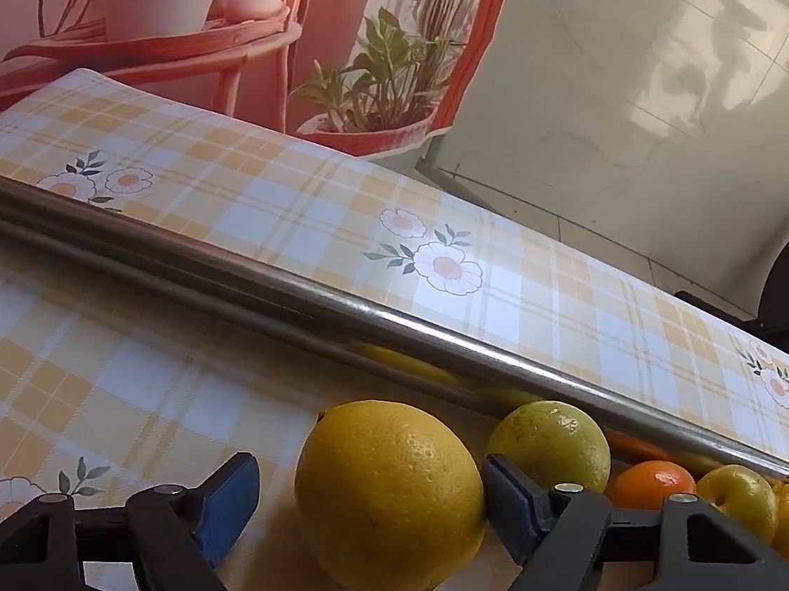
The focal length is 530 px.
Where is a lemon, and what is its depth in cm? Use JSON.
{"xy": [390, 501], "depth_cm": 12.1}
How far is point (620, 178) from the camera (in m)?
1.188
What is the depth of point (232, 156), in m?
0.296
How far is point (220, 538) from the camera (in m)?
0.108
